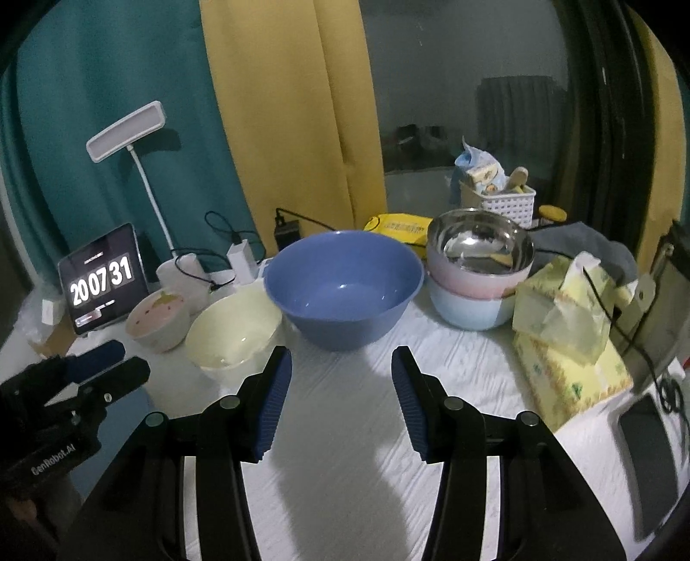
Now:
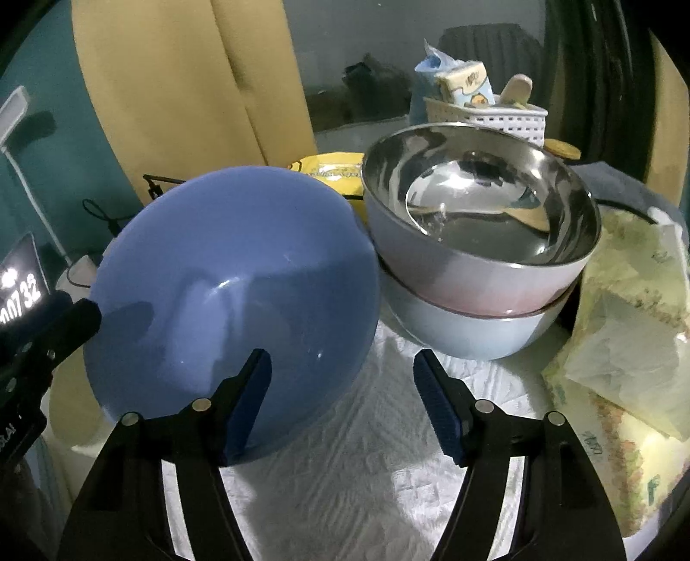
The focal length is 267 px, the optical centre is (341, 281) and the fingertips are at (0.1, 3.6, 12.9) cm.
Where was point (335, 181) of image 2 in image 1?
[402, 233]
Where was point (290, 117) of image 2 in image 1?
[374, 184]
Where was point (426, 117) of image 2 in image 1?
[460, 193]
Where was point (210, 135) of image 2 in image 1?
[320, 187]
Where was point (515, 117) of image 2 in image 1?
[512, 199]
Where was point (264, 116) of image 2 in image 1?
[358, 182]
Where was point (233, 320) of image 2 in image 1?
[337, 304]
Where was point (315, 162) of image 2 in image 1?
[388, 220]
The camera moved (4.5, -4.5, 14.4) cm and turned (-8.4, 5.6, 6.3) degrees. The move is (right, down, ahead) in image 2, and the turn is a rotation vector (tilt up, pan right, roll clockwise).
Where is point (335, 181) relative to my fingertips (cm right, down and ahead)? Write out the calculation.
In image 1: (402, 233)
Lens distortion: too large to triangulate
Depth by eye ≈ 21.5 cm
Right of the camera ≈ -0.5 cm
Down from the camera ≈ -8.5 cm
Offset = (right, down, depth) - fingertips = (-0.5, -8.5, 21.5) - (0.1, 3.6, 12.9) = (-0.6, -12.1, 8.6) cm
Between the fingers? no
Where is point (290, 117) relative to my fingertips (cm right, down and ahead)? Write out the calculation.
In image 1: (374, 184)
Lens distortion: too large to triangulate
Depth by eye ≈ 22.6 cm
Right of the camera ≈ -5.1 cm
Down from the camera ≈ -16.4 cm
Offset = (right, down, depth) - fingertips = (-5.1, -16.4, 22.6) - (0.1, 3.6, 12.9) = (-5.2, -20.0, 9.7) cm
Between the fingers? no
